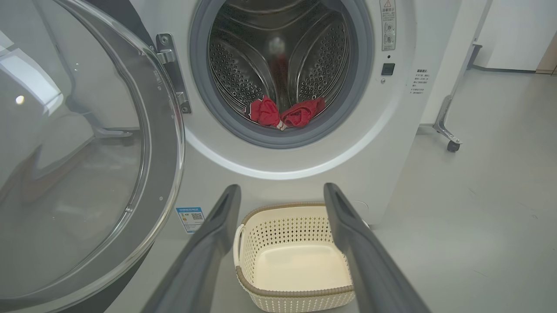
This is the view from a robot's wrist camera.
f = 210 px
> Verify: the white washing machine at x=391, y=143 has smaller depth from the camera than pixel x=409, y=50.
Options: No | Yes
No
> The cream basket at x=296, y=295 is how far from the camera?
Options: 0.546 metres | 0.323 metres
0.323 metres
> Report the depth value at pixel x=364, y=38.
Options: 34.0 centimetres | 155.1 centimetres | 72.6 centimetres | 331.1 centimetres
34.0 centimetres
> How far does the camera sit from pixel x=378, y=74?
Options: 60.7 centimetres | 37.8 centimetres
37.8 centimetres
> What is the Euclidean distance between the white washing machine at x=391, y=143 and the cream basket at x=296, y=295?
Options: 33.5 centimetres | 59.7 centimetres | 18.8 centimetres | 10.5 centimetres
33.5 centimetres
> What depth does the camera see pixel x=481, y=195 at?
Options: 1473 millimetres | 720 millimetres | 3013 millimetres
720 millimetres
